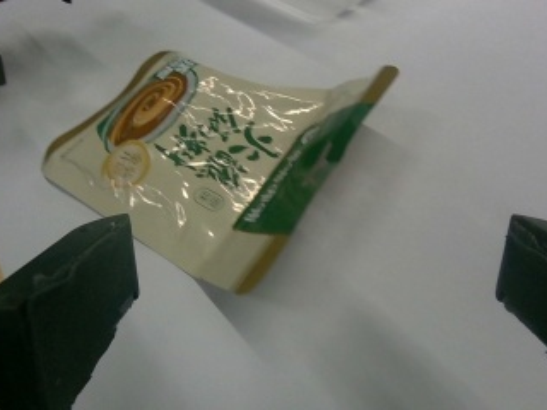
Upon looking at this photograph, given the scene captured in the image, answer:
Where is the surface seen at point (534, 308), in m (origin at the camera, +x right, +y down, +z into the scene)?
(0.055, 0.022, 0.076)

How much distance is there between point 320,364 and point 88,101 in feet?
0.76

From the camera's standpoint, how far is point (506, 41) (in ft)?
0.77

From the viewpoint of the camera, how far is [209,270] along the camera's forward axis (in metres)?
0.17

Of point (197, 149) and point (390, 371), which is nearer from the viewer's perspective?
point (390, 371)

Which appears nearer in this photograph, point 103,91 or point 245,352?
point 245,352

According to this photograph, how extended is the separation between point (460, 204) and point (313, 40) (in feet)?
0.54

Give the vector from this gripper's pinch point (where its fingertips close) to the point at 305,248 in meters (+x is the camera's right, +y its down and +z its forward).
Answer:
(0.003, 0.014, 0.058)

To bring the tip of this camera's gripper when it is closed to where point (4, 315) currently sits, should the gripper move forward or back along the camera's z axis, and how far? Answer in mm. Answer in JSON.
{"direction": "back", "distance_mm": 58}

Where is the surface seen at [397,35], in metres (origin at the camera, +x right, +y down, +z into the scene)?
(0.087, -0.119, 0.257)

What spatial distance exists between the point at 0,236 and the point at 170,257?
0.10 metres

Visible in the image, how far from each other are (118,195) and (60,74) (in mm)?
154

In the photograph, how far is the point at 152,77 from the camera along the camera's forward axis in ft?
0.77

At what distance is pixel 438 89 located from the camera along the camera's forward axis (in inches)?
8.59

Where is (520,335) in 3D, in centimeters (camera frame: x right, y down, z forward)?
(9.2, 4.9, 13.6)

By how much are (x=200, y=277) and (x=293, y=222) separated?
48mm

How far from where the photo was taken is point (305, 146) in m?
0.19

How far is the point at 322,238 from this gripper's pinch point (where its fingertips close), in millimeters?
62

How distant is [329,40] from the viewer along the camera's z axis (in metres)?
0.26

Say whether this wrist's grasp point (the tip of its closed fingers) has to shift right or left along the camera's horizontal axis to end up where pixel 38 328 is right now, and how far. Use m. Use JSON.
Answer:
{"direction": "left", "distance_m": 0.048}

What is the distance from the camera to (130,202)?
0.633 ft

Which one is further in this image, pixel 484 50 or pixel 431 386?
pixel 484 50

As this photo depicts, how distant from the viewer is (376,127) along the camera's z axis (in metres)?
0.21

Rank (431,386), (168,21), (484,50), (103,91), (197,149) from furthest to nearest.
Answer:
(168,21) → (103,91) → (484,50) → (197,149) → (431,386)

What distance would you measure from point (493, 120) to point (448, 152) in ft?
0.12

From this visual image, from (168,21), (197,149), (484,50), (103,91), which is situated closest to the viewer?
(197,149)

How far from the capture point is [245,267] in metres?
0.15
